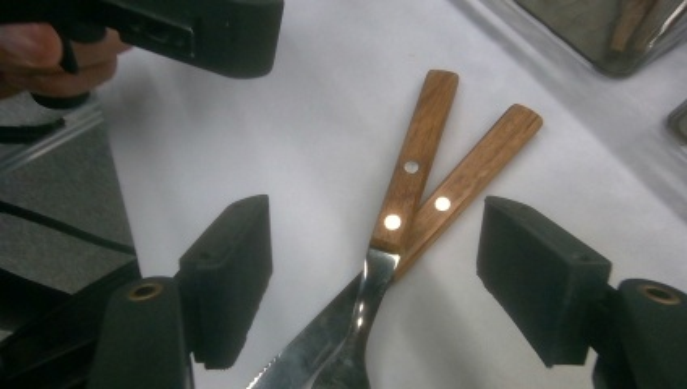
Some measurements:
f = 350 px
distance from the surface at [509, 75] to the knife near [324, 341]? Roughly 6.1in
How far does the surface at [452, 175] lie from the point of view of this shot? Roughly 5.9in
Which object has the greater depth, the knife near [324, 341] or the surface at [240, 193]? The surface at [240, 193]
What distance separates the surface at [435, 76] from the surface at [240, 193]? Roughly 4.4in
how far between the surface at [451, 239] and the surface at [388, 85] Roughly 3.5in
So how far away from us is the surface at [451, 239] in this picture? Roughly 5.9in
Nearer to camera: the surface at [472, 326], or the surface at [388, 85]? The surface at [472, 326]
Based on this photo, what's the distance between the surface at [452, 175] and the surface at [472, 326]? Roughly 2.4in
